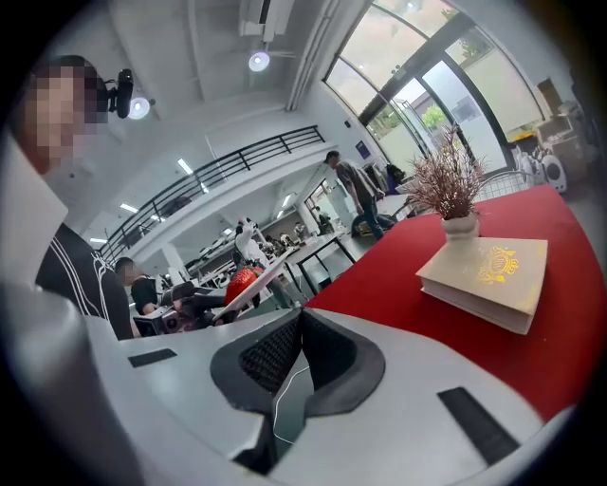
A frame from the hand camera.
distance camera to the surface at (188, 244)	356 cm
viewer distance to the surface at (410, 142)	235 cm
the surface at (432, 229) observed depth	40 cm
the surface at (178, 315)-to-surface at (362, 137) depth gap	284 cm
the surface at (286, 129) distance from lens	371 cm
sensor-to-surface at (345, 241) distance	385 cm
